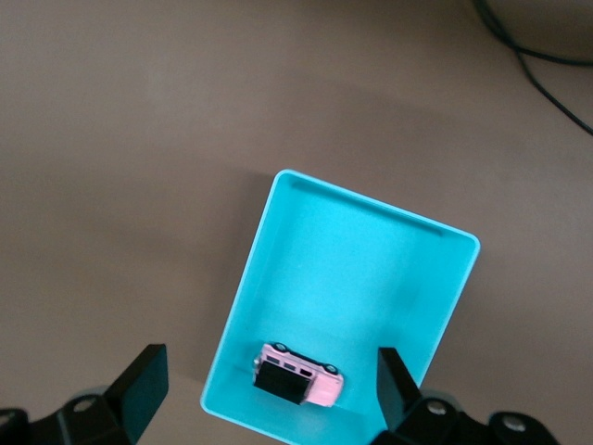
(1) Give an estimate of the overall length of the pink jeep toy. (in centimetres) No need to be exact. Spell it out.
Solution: thirteen centimetres
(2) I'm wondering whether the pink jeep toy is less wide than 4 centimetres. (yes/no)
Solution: no
